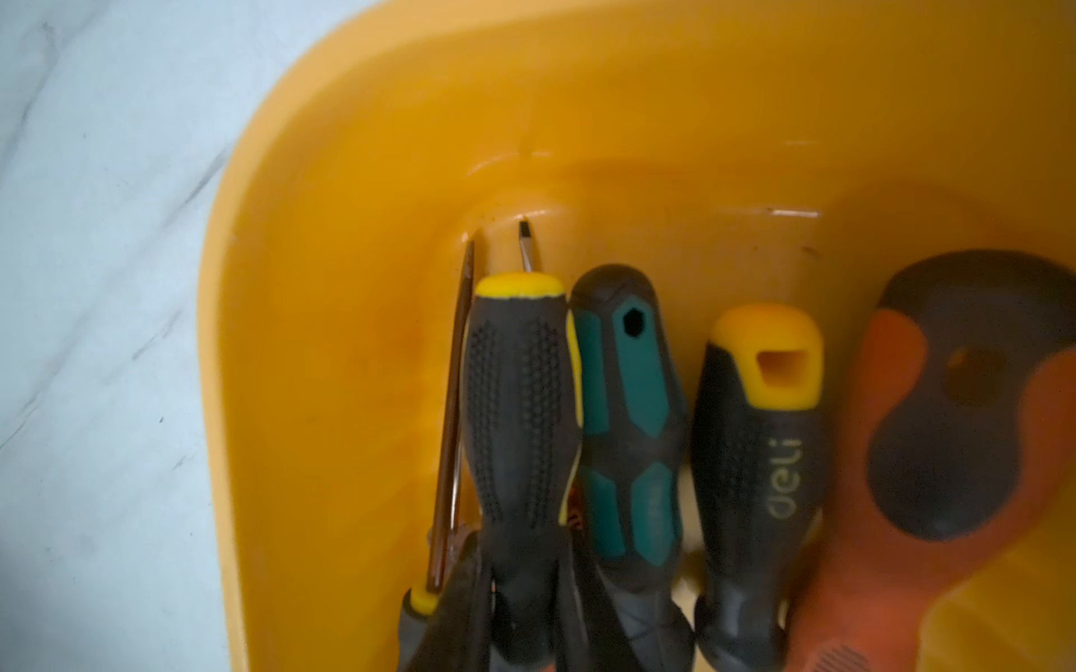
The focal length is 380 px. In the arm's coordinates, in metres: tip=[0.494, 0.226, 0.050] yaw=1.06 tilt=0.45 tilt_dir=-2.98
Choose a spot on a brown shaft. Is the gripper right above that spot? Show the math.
Brown shaft: pixel (446, 500)
Spot straight below the gripper: (527, 550)
Gap right in the image ≈ -0.032 m
Gap up in the image ≈ -0.002 m
Image right, in the arm's axes = (cos(yaw), sin(yaw)) = (cos(1.06), sin(1.06)) = (0.489, 0.872)
Image up, in the arm's axes = (-sin(yaw), cos(yaw)) = (-0.872, 0.489)
Move = gap right * image right + gap up * image up = -0.032 * (0.489, 0.872) + (-0.002) * (-0.872, 0.489) = (-0.014, -0.029) m
Goal = tip + move = (0.494, 0.226) + (-0.014, -0.029) = (0.480, 0.197) m
Length of the move = sqrt((-0.014)^2 + (-0.029)^2) = 0.032 m
Lined up (within 0.02 m)? 0.032 >= 0.02, so no
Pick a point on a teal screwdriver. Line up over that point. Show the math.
Teal screwdriver: pixel (633, 393)
Spot straight below the gripper: (527, 550)
Gap right in the image ≈ 0.024 m
Gap up in the image ≈ 0.041 m
Image right, in the arm's axes = (cos(yaw), sin(yaw)) = (cos(1.06), sin(1.06)) = (0.489, 0.872)
Image up, in the arm's axes = (-sin(yaw), cos(yaw)) = (-0.872, 0.489)
Move = gap right * image right + gap up * image up = 0.024 * (0.489, 0.872) + 0.041 * (-0.872, 0.489) = (-0.024, 0.041) m
Goal = tip + move = (0.494, 0.226) + (-0.024, 0.041) = (0.470, 0.267) m
Length of the move = sqrt((-0.024)^2 + 0.041^2) = 0.048 m
Already lined up (within 0.02 m)? 0.048 >= 0.02, so no
